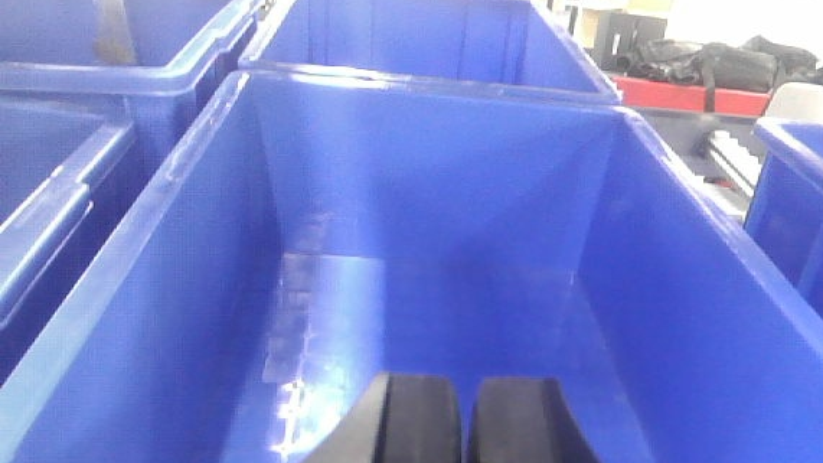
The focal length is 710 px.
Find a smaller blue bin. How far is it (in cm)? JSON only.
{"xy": [497, 45], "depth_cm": 100.4}
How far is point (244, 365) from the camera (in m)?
0.517
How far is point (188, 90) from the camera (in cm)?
50.3
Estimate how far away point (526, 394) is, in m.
0.108
